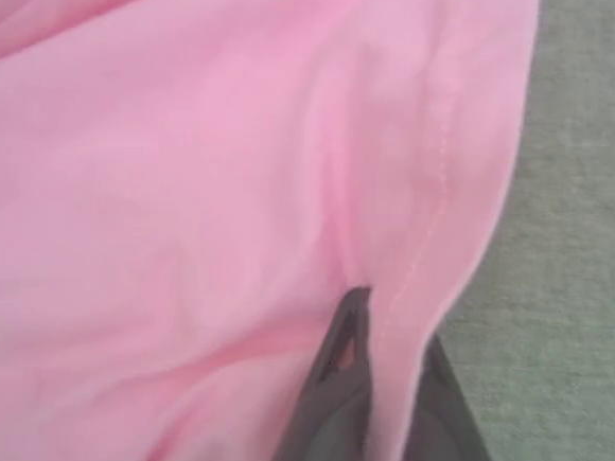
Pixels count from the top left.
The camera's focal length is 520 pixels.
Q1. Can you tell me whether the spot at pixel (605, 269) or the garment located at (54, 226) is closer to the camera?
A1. The spot at pixel (605, 269)

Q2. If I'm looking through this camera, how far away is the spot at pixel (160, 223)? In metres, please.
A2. Around 0.13 metres

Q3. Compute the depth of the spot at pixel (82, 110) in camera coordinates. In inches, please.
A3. Around 5 inches

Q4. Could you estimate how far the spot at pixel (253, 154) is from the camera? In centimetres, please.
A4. Around 13 centimetres

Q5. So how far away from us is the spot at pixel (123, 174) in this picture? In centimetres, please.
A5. Around 13 centimetres

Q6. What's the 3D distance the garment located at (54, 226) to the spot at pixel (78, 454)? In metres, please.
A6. Around 0.05 metres

